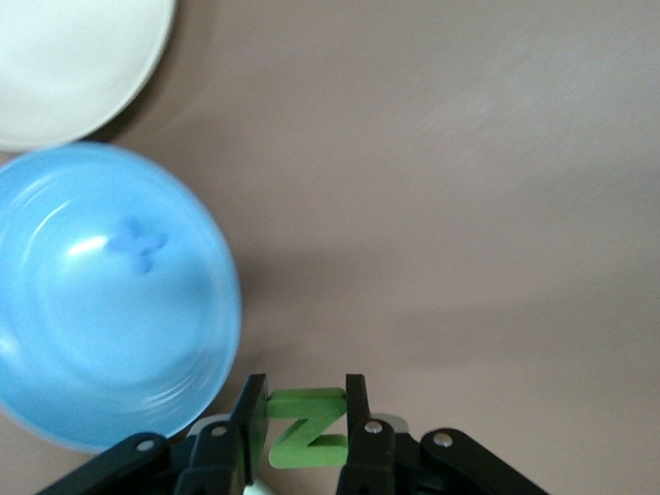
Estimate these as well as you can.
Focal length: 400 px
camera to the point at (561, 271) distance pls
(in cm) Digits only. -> 24.2
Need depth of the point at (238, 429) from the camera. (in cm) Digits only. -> 11.7
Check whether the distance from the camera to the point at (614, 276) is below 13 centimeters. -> no
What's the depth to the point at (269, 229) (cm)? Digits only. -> 25.9
